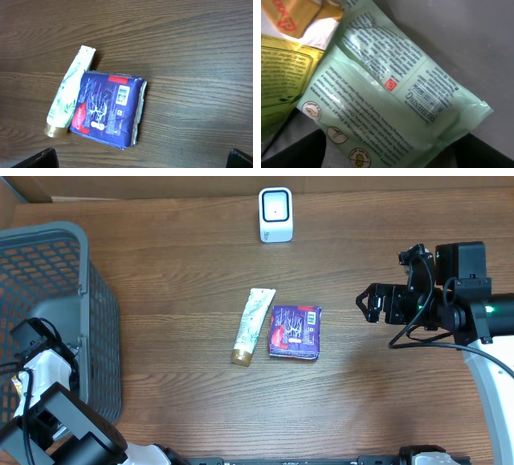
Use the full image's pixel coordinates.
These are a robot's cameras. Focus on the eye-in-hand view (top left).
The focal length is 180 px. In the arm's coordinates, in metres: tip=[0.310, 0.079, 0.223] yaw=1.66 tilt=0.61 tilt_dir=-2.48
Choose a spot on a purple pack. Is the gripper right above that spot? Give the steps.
Purple pack: at (107, 108)
Where the gripper would land: (187, 122)
Offset right in the image ≈ -0.130 m
Offset up in the image ≈ 0.023 m
Image right, in the arm's axes = (cos(yaw), sin(yaw)) = (cos(1.66), sin(1.66)) = (-0.089, 0.996)
Image up, in the arm's axes = (-sin(yaw), cos(yaw)) = (-0.996, -0.089)
Move = offset right × image right + offset up × image up = -0.130 × (-0.089, 0.996) + 0.023 × (-0.996, -0.089) = (-0.011, -0.132) m
New position = tip + move = (0.310, 0.079) + (-0.011, -0.132) = (0.299, -0.053) m
Distance to move = √((-0.011)² + (-0.132)²) = 0.132 m
Lined up (within 0.02 m)? 0.132 ≥ 0.02, so no
